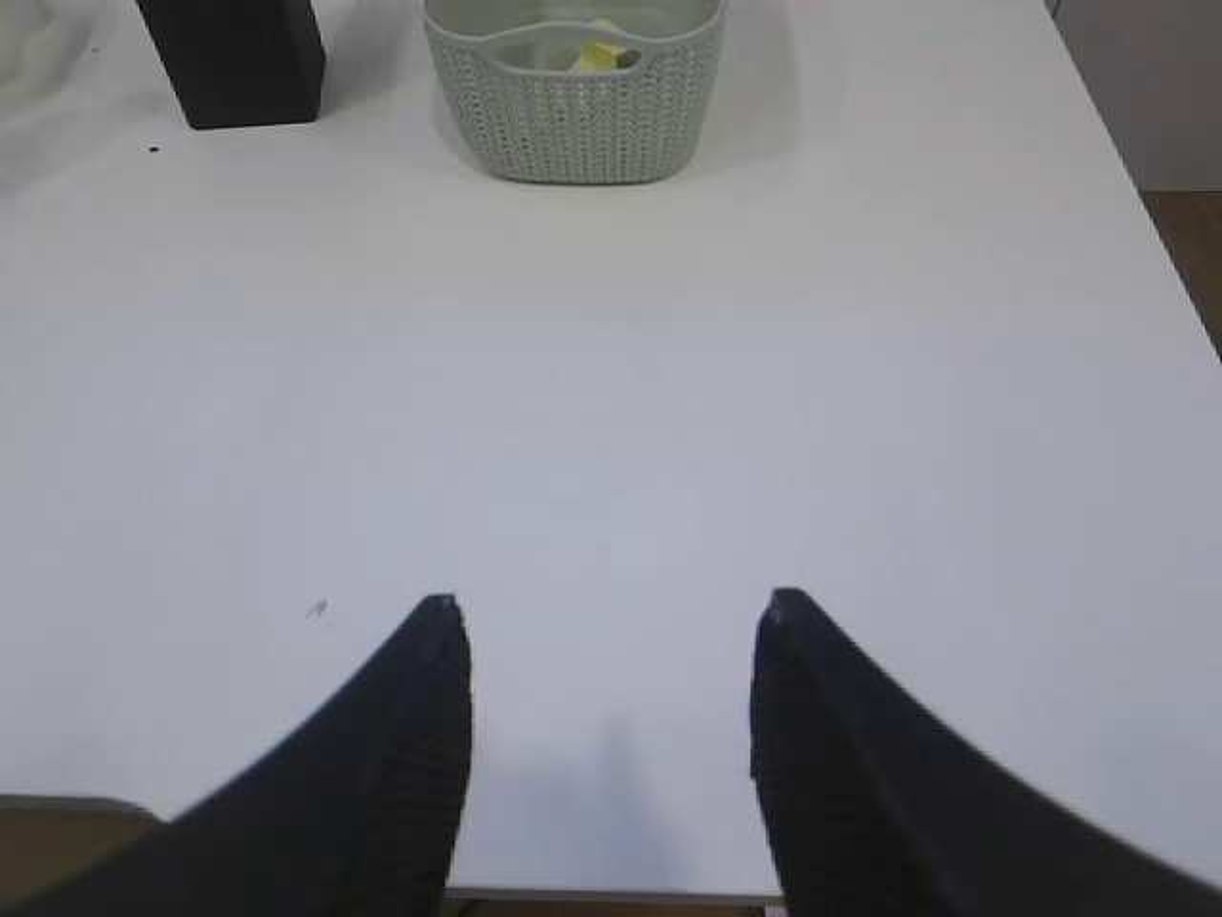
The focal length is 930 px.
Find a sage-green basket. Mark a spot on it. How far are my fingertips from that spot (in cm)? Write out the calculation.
Where the fingertips would meet: at (606, 619), depth ≈ 12.1 cm
Sage-green basket: at (573, 106), depth ≈ 46.6 cm
Ahead = object depth − fingertip depth = 46.6 − 12.1 = 34.5 cm
Right of the fingertips ≈ -1.9 cm
Down from the fingertips ≈ -18.2 cm
Distance = √(ahead² + right² + down²) = √(34.5² + (-1.9)² + (-18.2)²) = 39.1 cm
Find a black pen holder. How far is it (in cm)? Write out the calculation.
Location: (235, 58)
Edge pixels: (165, 65), (325, 65)
Size in the image = 325 − 165 = 160 px
Actual size ≈ 8.9 cm
Depth = focal length × actual size / size in the image = 930 × 8.9 / 160 = 51.7 cm
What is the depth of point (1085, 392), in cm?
42.2
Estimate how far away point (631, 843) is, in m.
0.312
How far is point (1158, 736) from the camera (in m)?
0.330
